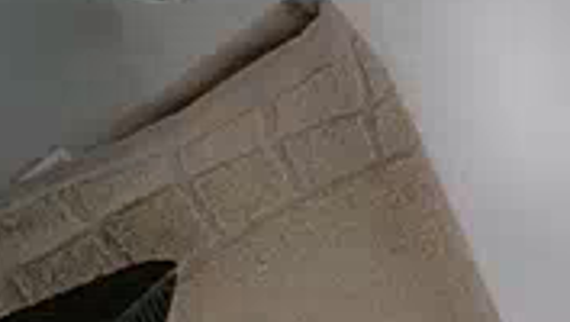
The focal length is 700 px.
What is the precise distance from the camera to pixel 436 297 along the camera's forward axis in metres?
0.31

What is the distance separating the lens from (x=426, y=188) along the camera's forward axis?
279mm

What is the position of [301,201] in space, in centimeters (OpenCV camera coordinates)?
(0.7, 1.4, 25.3)

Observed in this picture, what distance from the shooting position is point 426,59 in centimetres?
26.1

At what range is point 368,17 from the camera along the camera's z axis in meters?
0.24

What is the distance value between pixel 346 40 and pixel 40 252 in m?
0.11

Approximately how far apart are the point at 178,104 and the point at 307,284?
0.293 ft

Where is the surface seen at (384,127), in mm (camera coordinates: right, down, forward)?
(37, -12, 256)

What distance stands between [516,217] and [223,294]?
0.15m

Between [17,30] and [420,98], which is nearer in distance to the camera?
[17,30]

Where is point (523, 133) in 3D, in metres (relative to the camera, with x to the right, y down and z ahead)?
(0.107, -0.012, 0.301)

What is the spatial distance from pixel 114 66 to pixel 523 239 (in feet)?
0.70

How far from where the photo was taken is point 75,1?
0.659ft

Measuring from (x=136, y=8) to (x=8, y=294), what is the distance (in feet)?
0.29

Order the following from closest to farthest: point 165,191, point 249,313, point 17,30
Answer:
point 17,30 → point 165,191 → point 249,313

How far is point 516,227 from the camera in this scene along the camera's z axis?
325mm

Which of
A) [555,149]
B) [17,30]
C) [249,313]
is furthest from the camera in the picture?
[555,149]

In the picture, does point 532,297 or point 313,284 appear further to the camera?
point 532,297

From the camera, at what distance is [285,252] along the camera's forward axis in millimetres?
259

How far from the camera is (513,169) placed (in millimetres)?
308

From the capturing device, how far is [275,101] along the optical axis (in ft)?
0.76

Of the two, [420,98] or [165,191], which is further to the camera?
[420,98]

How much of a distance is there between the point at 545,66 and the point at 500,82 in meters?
0.03
